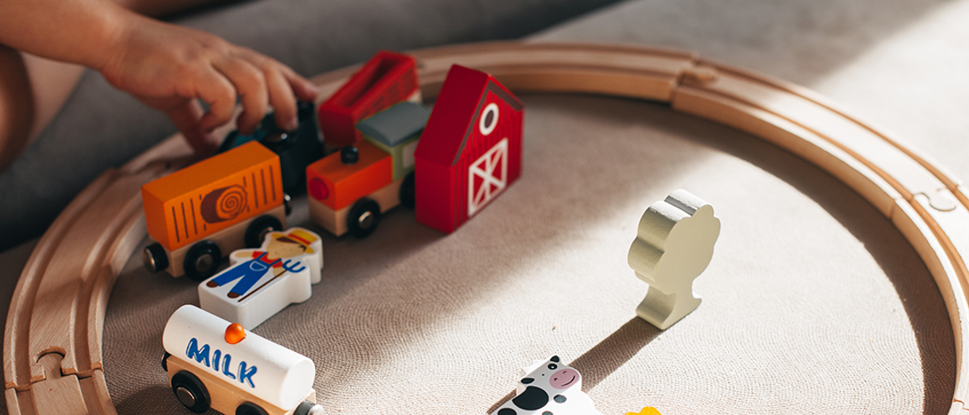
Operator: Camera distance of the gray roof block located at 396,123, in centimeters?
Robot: ~48 cm
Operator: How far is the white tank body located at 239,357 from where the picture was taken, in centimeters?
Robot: ~37 cm
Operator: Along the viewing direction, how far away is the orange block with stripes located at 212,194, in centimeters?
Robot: ~44 cm
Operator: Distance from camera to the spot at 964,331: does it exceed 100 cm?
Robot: no
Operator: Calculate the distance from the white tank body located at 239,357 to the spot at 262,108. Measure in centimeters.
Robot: ~17 cm
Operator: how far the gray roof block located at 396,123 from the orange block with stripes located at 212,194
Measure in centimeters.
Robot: ~9 cm
